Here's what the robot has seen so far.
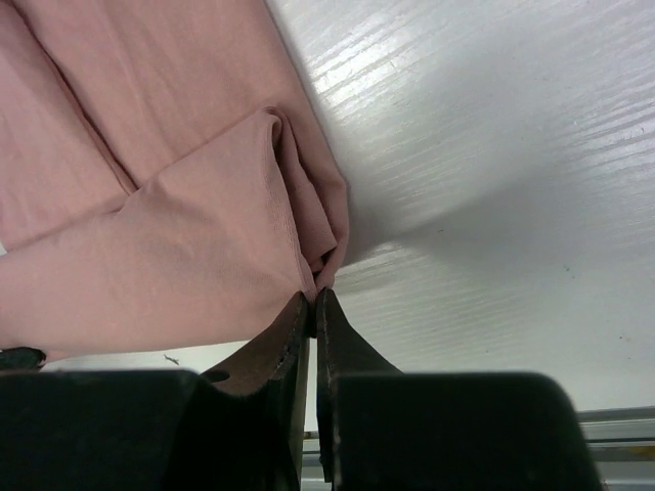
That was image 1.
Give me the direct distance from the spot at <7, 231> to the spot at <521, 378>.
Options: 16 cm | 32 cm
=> 32 cm
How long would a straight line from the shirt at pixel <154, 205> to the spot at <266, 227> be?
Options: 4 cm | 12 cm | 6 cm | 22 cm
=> 6 cm
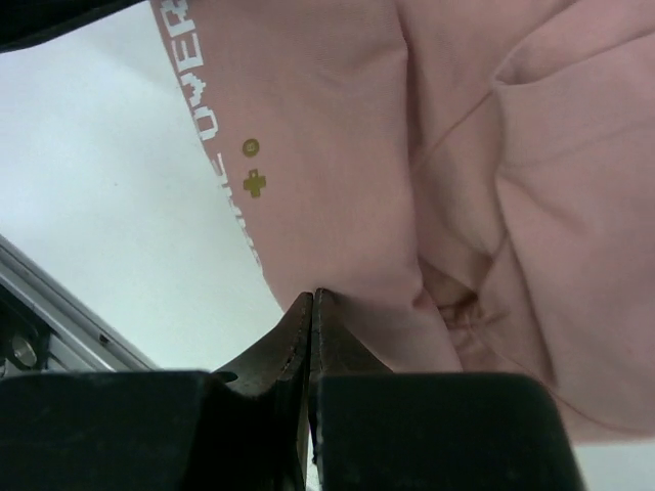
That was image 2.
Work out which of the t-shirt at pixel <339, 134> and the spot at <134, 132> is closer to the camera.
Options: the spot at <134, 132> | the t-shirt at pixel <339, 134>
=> the t-shirt at pixel <339, 134>
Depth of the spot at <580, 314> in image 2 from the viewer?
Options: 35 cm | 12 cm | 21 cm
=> 12 cm
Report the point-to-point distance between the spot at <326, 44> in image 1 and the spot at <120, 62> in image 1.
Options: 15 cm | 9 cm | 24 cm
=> 9 cm
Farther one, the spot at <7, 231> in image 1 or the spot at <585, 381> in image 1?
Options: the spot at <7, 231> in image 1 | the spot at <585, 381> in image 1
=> the spot at <7, 231> in image 1
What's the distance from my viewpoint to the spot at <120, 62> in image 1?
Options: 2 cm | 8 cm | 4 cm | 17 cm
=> 17 cm
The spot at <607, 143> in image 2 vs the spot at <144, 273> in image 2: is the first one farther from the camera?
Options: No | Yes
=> No
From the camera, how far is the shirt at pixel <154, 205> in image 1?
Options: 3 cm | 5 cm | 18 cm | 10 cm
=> 18 cm
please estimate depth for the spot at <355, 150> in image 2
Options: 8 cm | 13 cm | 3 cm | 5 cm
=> 13 cm
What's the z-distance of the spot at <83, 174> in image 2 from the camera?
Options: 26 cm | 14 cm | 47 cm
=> 26 cm
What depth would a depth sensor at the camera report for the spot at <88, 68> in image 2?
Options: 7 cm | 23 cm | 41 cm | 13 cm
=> 23 cm
